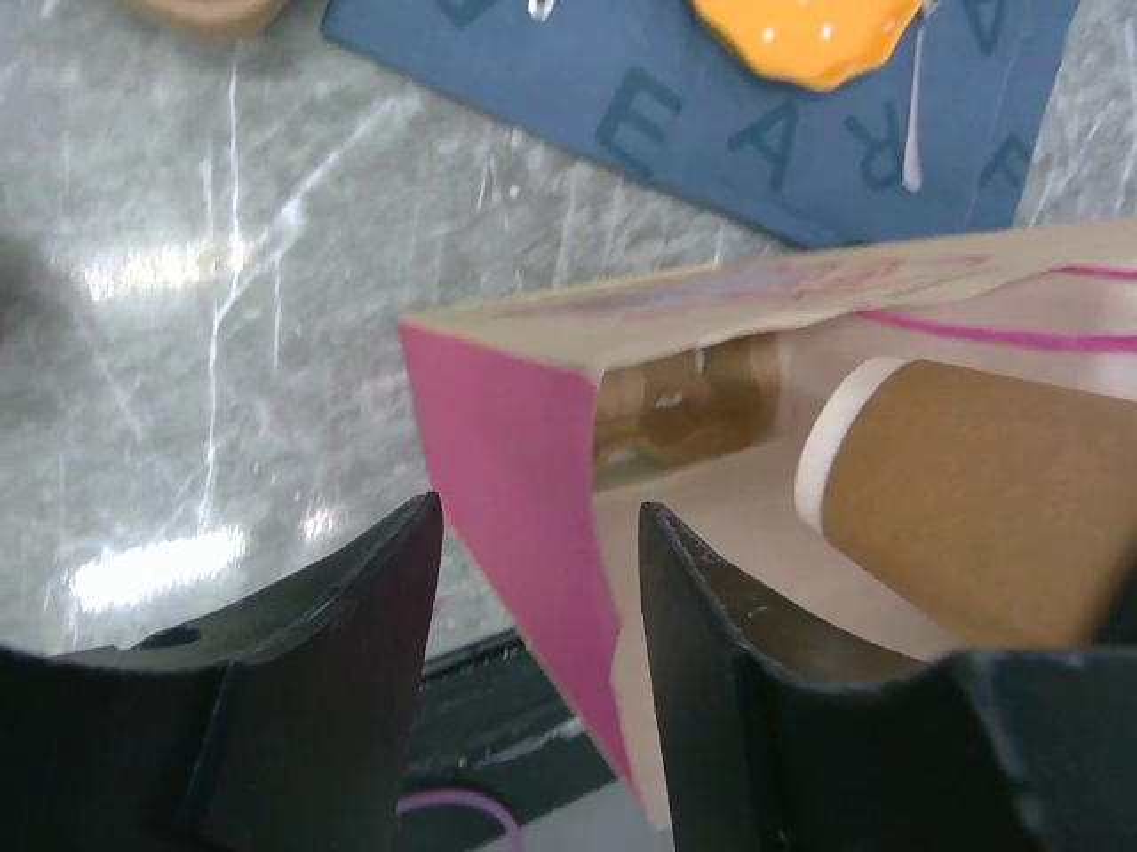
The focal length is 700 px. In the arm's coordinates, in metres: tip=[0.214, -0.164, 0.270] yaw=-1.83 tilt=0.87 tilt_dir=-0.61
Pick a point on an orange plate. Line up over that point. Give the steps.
Orange plate: pixel (814, 45)
Where the gripper would land: (379, 426)
Gap right in the picture ≈ 0.270 m
Gap up in the picture ≈ 0.245 m
Picture right, in the arm's axes = (cos(yaw), sin(yaw)) = (cos(-1.83), sin(-1.83)) = (-0.256, -0.967)
Picture up, in the arm's axes = (-sin(yaw), cos(yaw)) = (0.967, -0.256)
Move = gap right × picture right + gap up × picture up = 0.270 × (-0.256, -0.967) + 0.245 × (0.967, -0.256) = (0.168, -0.324) m
New position = tip + move = (0.214, -0.164) + (0.168, -0.324) = (0.382, -0.488) m
Distance to move = √(0.168² + (-0.324)²) = 0.365 m
Lined up before the move (within 0.02 m)? 0.365 ≥ 0.02, so no
